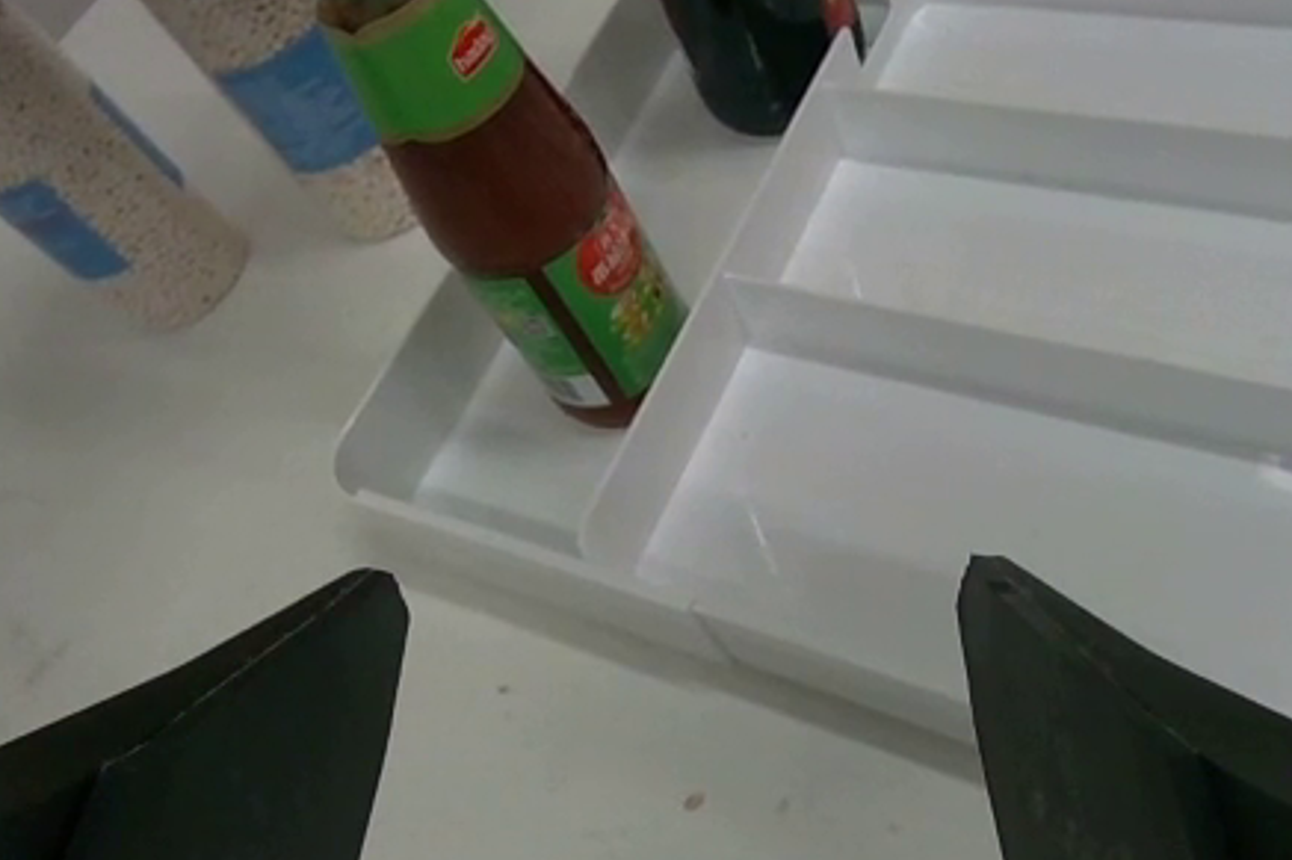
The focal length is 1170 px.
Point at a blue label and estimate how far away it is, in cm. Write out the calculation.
Pixel: (294, 96)
Endpoints: (269, 56), (328, 168)
Size in the image = √((328 − 269)² + (168 − 56)²) = 127 px
Real size ≈ 4.6 cm
Distance from the camera = focal length × real size / size in the image = 1170 × 4.6 / 127 = 42.4 cm
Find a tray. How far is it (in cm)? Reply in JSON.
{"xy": [1201, 267], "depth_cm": 34.2}
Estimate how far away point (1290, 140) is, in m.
0.322
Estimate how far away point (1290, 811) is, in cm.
6.8
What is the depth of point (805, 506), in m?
0.341
